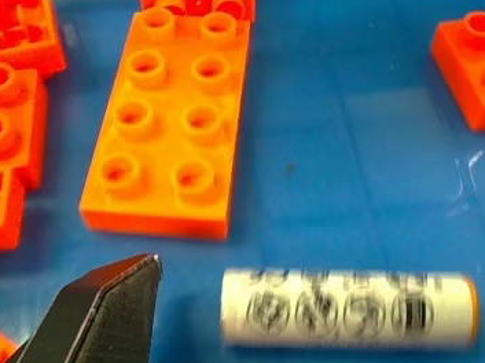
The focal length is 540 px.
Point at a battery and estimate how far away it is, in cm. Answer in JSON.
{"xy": [271, 307], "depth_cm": 10.4}
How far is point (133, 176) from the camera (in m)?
0.116
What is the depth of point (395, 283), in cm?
10.7
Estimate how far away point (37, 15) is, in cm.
14.5
